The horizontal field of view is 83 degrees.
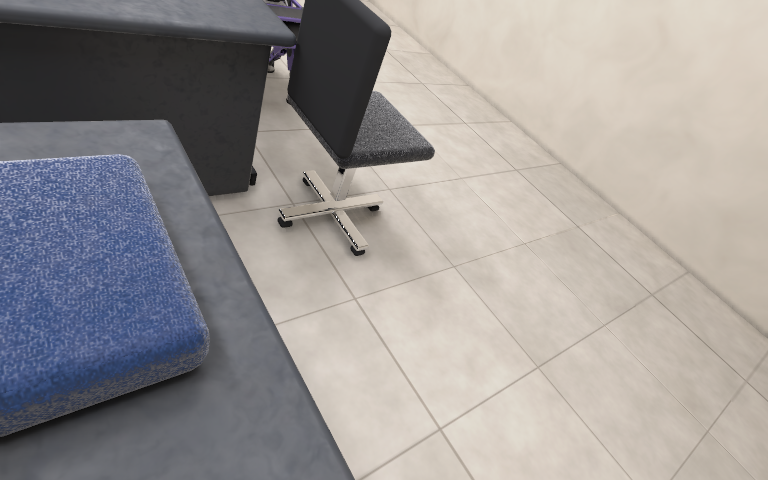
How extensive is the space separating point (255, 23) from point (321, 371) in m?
1.23

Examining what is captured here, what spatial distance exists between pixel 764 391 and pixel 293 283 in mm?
2516

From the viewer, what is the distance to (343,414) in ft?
4.73

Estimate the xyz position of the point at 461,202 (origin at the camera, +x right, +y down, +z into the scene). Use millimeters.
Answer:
(466, -226, 2607)

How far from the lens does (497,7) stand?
3709 millimetres

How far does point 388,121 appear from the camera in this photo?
1.82 metres

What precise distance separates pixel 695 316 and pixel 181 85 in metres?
2.95

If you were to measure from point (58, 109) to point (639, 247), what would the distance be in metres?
3.22

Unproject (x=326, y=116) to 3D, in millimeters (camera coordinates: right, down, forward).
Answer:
(-204, -437, 1535)

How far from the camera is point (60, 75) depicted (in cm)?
129.3

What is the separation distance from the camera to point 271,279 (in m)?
1.74

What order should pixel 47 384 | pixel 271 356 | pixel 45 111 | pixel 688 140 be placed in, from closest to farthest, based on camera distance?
pixel 47 384 < pixel 271 356 < pixel 45 111 < pixel 688 140

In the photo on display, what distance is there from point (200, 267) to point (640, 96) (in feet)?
10.57

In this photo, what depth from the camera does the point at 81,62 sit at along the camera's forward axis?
1.30m

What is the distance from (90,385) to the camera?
0.50 metres

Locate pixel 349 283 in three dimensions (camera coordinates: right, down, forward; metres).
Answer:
(-0.148, 0.186, 1.857)

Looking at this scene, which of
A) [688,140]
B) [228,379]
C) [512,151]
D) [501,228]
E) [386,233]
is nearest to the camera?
[228,379]

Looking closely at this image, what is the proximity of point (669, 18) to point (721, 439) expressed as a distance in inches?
97.27

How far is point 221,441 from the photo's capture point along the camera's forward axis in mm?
566

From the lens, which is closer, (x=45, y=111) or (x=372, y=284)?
(x=45, y=111)

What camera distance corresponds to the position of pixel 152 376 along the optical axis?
55.2 cm

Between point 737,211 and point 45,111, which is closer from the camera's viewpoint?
point 45,111

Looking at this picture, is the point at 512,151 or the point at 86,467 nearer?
the point at 86,467
